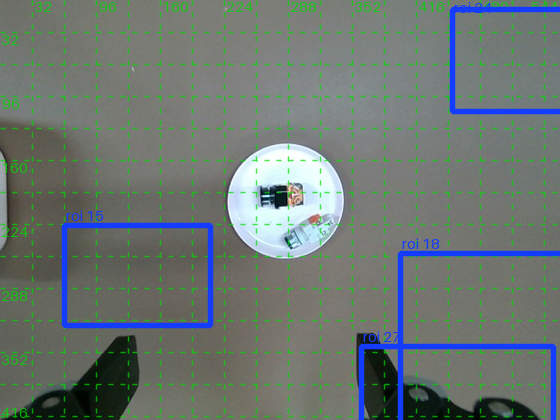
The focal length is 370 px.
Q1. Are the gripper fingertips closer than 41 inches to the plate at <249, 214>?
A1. Yes

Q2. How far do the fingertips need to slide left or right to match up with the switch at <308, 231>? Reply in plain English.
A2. 2.9 inches to the right, more or less.

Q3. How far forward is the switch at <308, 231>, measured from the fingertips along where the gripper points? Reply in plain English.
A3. 16.8 inches from the fingertips.

